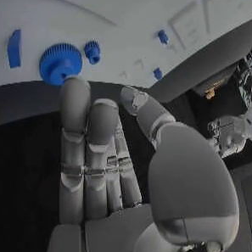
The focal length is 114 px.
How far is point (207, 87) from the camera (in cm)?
150.3
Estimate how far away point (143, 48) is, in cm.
18.4
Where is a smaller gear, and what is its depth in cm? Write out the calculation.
Location: (92, 51)
Edges: (92, 41), (92, 64)
Apparent size = 64 − 41 = 23 px
True size ≈ 2.7 cm
Depth = focal length × true size ÷ apparent size = 114 × 2.7 ÷ 23 = 13.4 cm
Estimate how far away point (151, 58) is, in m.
0.22
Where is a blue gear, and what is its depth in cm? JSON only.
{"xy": [58, 64], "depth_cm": 10.6}
